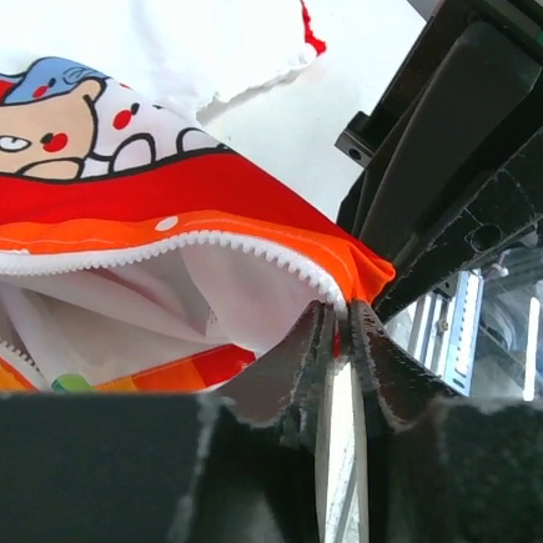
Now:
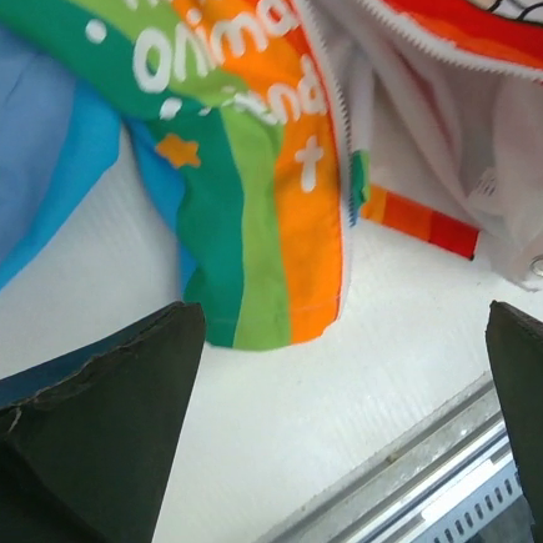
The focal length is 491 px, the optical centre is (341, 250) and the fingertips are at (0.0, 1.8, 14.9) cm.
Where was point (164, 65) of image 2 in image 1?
out of view
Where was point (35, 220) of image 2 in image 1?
out of view
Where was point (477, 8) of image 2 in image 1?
[60, 183]
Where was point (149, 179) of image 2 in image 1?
out of view
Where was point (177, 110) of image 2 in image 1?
out of view
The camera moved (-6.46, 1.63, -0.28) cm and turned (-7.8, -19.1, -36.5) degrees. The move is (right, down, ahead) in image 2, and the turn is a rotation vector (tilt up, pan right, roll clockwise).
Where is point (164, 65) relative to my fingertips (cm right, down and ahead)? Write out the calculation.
Same point in image 1: out of view, so can't triangulate
Estimated depth ≈ 22.5 cm
Right of the camera ≈ -8.2 cm
Down from the camera ≈ -8.6 cm
Offset = (right, down, depth) − fingertips = (-8.2, -8.6, 22.5) − (0.0, 1.8, 14.9) = (-8.2, -10.4, 7.6) cm
If I closed now, would that point be between the fingertips? no
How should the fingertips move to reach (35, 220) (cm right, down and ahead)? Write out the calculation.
Same point in image 1: out of view, so can't triangulate
Estimated depth ≈ 23.3 cm
Right of the camera ≈ -14.7 cm
Down from the camera ≈ -1.5 cm
Offset = (right, down, depth) − fingertips = (-14.7, -1.5, 23.3) − (0.0, 1.8, 14.9) = (-14.7, -3.3, 8.4) cm
If I closed now, would that point be between the fingertips? no
